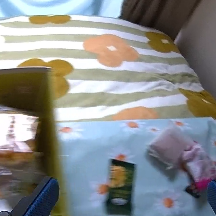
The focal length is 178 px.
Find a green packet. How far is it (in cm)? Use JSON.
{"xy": [121, 187], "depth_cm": 30.9}
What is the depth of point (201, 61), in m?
1.071
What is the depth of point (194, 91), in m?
0.840
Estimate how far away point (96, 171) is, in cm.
31.2
